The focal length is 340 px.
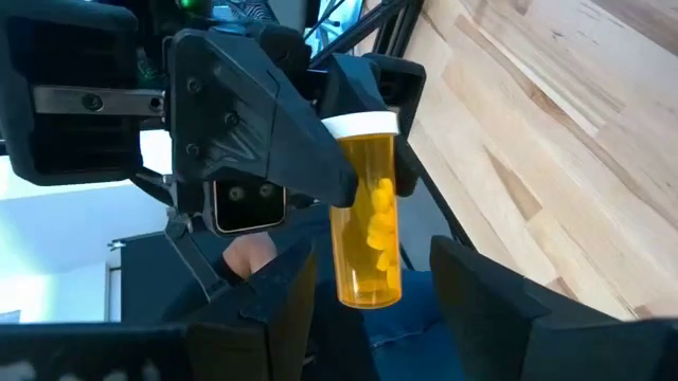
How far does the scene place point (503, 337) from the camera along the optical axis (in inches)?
2.61

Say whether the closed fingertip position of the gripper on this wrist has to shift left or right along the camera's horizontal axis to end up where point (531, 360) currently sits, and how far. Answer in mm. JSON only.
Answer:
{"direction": "right", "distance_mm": 21}

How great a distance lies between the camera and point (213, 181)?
0.482ft

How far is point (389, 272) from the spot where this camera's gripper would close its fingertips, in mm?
8

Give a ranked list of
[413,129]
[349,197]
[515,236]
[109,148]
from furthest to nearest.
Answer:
[413,129]
[515,236]
[109,148]
[349,197]

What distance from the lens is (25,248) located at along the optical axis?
2.51 metres

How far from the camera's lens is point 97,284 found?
2.68 m

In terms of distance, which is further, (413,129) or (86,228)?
(86,228)

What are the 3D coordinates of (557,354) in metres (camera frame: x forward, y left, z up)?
(0.052, -0.032, -0.025)

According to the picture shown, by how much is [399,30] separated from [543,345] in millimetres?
598

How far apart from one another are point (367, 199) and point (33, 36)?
113mm

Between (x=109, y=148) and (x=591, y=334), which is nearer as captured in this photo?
(x=591, y=334)

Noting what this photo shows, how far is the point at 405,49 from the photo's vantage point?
1.942 ft

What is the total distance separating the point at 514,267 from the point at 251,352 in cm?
46.5

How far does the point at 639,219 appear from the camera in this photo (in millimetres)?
310

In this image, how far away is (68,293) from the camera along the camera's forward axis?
8.523ft

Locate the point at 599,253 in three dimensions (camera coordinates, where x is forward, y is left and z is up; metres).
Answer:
(0.346, -0.258, -0.064)

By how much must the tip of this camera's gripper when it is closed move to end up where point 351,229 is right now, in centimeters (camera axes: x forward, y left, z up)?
(0.2, 0.9, 0.6)

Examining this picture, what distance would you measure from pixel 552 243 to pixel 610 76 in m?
0.18

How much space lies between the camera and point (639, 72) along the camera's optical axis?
29.4 cm

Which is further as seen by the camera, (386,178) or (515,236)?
(515,236)

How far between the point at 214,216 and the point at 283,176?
55 mm

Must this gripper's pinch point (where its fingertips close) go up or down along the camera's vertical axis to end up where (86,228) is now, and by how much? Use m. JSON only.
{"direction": "down", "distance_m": 0.265}

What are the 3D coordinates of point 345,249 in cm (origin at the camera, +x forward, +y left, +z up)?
(11.2, 0.0, -1.9)

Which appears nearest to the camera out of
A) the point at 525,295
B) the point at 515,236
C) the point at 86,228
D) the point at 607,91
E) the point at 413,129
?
the point at 525,295

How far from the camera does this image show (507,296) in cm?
6.6

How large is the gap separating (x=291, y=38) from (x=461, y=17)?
407mm
